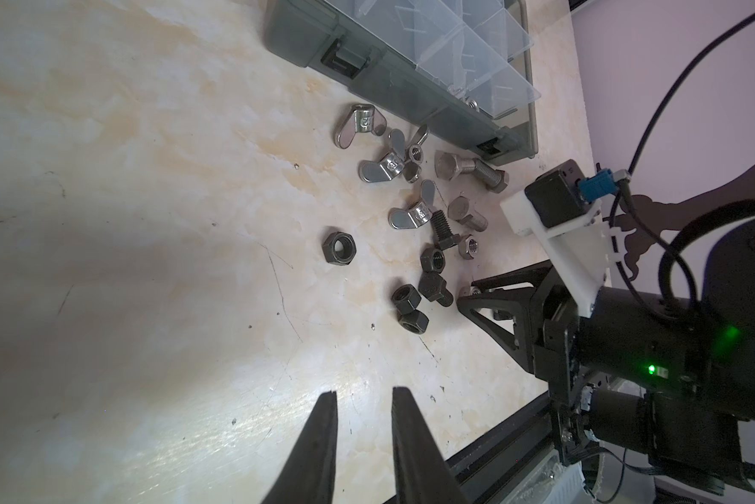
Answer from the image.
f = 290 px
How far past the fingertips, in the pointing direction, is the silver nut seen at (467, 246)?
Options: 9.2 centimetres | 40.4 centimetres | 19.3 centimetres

19.3 centimetres

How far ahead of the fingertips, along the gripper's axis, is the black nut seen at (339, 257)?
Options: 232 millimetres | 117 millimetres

117 millimetres

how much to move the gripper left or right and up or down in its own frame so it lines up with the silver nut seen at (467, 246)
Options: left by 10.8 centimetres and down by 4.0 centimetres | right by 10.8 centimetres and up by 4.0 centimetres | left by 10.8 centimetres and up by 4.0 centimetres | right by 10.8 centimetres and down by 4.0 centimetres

right by 10.8 centimetres and down by 4.0 centimetres

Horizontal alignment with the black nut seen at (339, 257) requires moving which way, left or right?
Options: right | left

left

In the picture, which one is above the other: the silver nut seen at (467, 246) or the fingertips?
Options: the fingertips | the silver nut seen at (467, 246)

the silver nut seen at (467, 246)

